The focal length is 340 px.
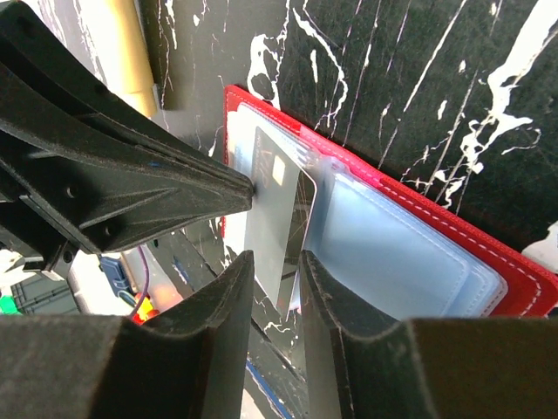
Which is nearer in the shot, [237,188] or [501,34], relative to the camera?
[501,34]

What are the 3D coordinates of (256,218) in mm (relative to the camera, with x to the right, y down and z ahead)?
(-12, 3, 181)

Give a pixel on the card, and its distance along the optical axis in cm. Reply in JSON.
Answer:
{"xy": [281, 205], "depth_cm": 15.7}

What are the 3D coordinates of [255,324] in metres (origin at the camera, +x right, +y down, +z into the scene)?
(-0.020, 0.091, 0.279)

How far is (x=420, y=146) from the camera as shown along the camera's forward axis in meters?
0.105

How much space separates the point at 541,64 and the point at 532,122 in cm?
1.3

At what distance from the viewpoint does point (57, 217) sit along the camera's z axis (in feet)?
0.486

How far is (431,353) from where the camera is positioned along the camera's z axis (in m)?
0.032

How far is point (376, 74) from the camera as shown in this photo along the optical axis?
10.8 cm

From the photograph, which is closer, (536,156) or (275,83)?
(536,156)

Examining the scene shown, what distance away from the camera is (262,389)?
1.035 feet

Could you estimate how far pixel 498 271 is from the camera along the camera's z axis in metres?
0.096

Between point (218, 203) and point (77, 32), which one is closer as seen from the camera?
point (218, 203)

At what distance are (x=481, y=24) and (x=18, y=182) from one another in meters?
0.163

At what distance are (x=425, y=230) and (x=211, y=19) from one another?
0.143 meters

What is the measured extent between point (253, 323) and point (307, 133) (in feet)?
0.617

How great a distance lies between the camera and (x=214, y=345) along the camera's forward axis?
0.195 feet

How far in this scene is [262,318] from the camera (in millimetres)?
254
